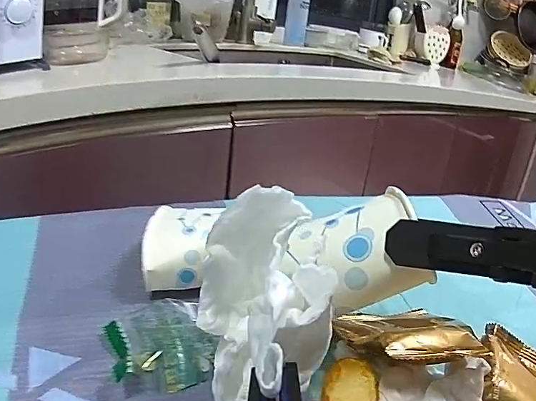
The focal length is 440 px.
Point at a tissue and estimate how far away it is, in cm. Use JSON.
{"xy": [271, 317], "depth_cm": 12.4}
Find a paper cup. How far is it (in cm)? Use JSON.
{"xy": [346, 240], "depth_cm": 18.8}
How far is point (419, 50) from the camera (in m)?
1.561
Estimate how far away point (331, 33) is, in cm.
132.5
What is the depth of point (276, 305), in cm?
12.8
